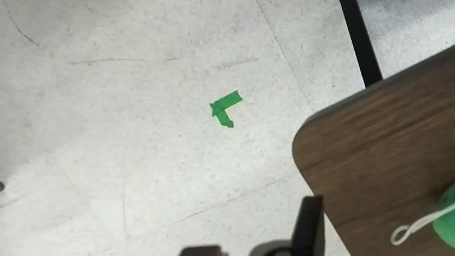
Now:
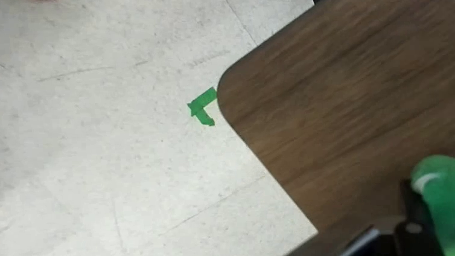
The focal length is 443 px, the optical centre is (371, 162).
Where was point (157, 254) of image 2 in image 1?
[159, 244]
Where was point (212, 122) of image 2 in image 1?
[231, 124]
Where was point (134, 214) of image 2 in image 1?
[142, 203]
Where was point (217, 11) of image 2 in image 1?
[252, 19]
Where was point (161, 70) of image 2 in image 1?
[189, 68]
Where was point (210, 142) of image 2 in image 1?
[227, 143]
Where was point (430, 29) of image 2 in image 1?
out of view
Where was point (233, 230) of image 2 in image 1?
[236, 230]
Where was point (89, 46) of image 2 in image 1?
[124, 37]
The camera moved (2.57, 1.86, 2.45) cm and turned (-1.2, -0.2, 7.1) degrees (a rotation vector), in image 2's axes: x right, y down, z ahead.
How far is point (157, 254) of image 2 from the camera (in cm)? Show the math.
Match in image 1: (159, 244)
Lens distortion: small
With the camera's turn undone = (159, 244) rotated by (1.2, 0.2, -7.1) degrees = (173, 260)
Shift in x = 173 − 157 = 16 px
Pixels from centre = 173 − 371 = -198 px
Depth = (focal length × move right − pixels from centre × move ahead) ÷ shift = (443 × 2.57 − (-198) × 2.45) ÷ 16 = (1138.51 − (-485.1)) ÷ 16 = 1623.61 ÷ 16 = 101.5 cm
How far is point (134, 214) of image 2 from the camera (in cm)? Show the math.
Match in image 1: (142, 203)
Lens distortion: small
With the camera's turn undone = (142, 203) rotated by (1.2, 0.2, -7.1) degrees = (151, 221)
Shift in x = 151 − 134 = 17 px
Pixels from centre = 151 − 371 = -220 px
Depth = (focal length × move right − pixels from centre × move ahead) ÷ shift = (443 × 2.57 − (-220) × 2.45) ÷ 17 = (1138.51 − (-539)) ÷ 17 = 1677.51 ÷ 17 = 98.7 cm
